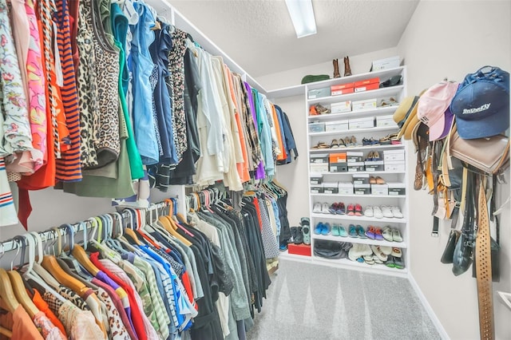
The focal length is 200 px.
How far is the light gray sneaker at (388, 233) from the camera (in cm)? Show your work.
Edge pixels: (387, 226), (387, 241)
True size across the view: about 17.3 cm
Size in pixels = 241 - 226 = 15 px
Depth = focal length * true size / size in pixels = 200 * 17.3 / 15 = 230.7 cm
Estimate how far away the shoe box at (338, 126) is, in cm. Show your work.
Edge pixels: (325, 126), (348, 125)
True size across the view: about 28.4 cm
Size in pixels = sqrt((348 - 325)^2 + (126 - 125)^2) = 23 px
Depth = focal length * true size / size in pixels = 200 * 28.4 / 23 = 247.0 cm
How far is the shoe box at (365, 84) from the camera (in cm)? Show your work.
Edge pixels: (353, 87), (379, 82)
True size across the view: about 28.9 cm
Size in pixels = sqrt((379 - 353)^2 + (87 - 82)^2) = 26 px
Depth = focal length * true size / size in pixels = 200 * 28.9 / 26 = 222.3 cm
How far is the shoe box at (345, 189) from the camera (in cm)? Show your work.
Edge pixels: (338, 188), (353, 188)
True size across the view: about 18.6 cm
Size in pixels = 353 - 338 = 15 px
Depth = focal length * true size / size in pixels = 200 * 18.6 / 15 = 248.0 cm
